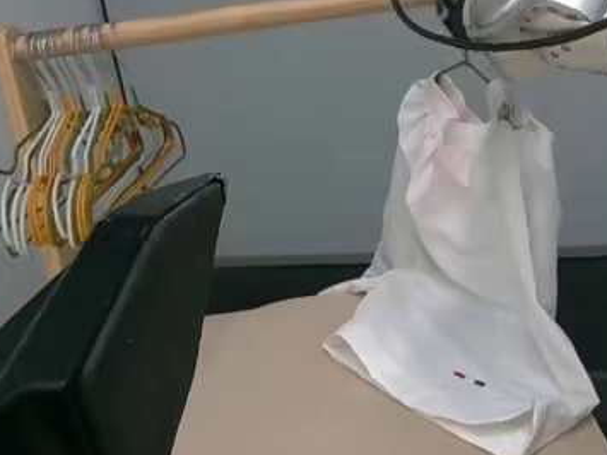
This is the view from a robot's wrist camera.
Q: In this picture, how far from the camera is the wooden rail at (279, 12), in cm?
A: 66.5
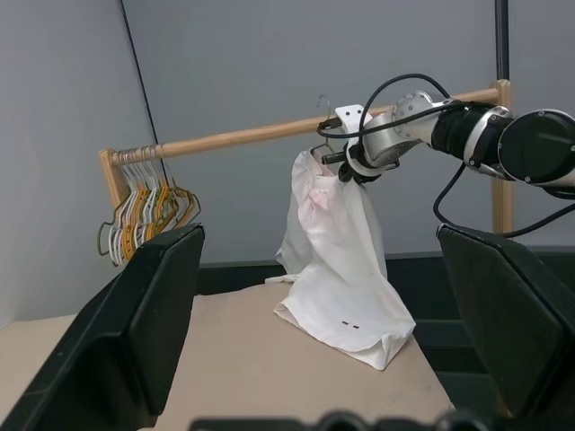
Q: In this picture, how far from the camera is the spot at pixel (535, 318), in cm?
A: 6.5
